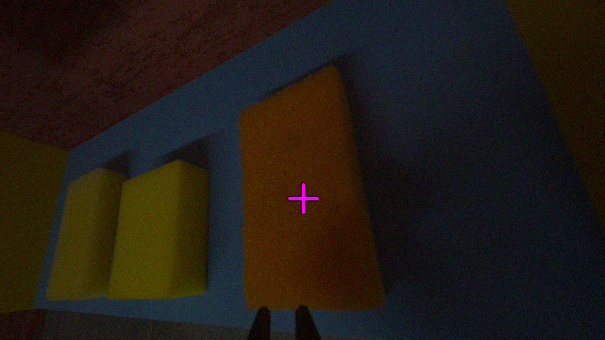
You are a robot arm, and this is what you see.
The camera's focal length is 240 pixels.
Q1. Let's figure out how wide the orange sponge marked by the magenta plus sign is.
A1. 6.8 centimeters

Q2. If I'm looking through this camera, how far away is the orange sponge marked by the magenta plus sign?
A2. 12.5 centimeters

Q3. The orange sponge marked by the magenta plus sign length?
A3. 11.5 centimeters

